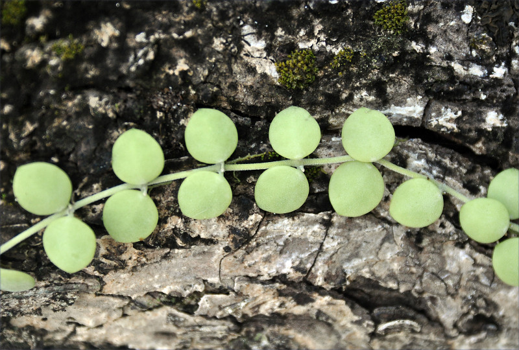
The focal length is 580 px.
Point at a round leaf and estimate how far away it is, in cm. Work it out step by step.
Pixel: (41, 188)
Endpoints: (13, 177), (69, 198)
Size in the image = √((69 - 13)² + (198 - 177)²) = 60 px
Real size ≈ 1.1 cm
Depth = focal length · real size / size in the image = 580 · 1.1 / 60 = 10.6 cm
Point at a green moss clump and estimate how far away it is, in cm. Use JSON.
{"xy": [298, 69], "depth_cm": 11.3}
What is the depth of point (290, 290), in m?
0.120
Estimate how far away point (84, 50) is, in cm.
10.9
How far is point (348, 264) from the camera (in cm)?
11.8
